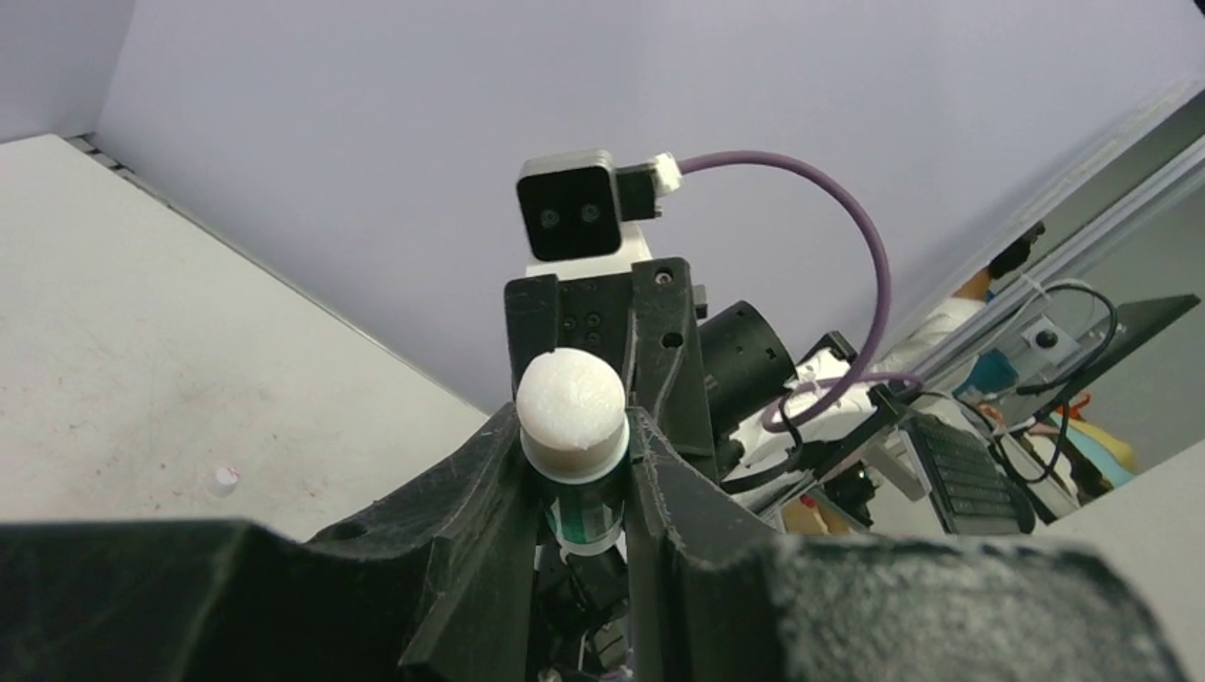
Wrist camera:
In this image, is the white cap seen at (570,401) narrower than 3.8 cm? Yes.
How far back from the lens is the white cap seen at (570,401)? 9.8 cm.
